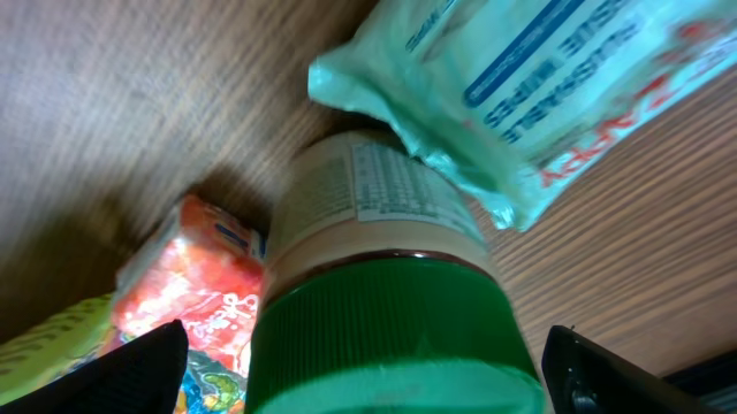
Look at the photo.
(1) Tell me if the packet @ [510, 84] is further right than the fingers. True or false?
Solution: true
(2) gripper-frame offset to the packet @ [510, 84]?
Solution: right by 32 mm, then up by 61 mm, then forward by 14 mm
